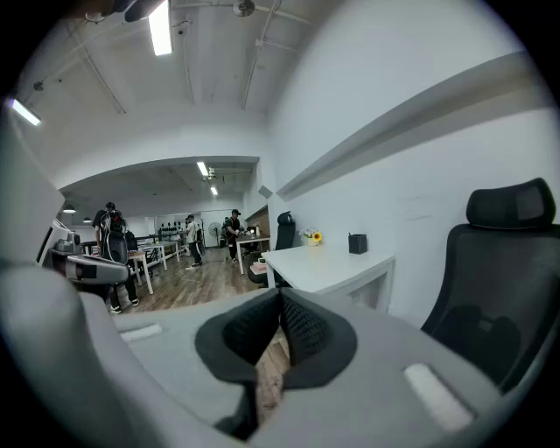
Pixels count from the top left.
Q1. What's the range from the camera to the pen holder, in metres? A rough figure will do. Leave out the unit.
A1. 0.8

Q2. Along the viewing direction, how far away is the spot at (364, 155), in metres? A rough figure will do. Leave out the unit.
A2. 0.7

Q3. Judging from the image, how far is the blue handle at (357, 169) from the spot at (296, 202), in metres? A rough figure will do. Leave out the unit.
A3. No blue handle visible.

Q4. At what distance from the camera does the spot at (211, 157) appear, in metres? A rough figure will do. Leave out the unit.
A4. 1.8

